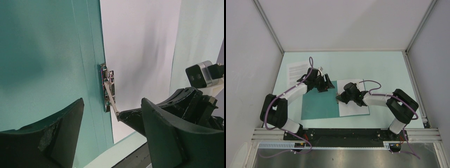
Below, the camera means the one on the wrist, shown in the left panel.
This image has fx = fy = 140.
Lateral offset direction of the folder located at (42, 52) relative to the TCP: left or right? Answer: Left.
What's the camera's distance to the folder located at (42, 52)? Answer: About 161 millimeters.
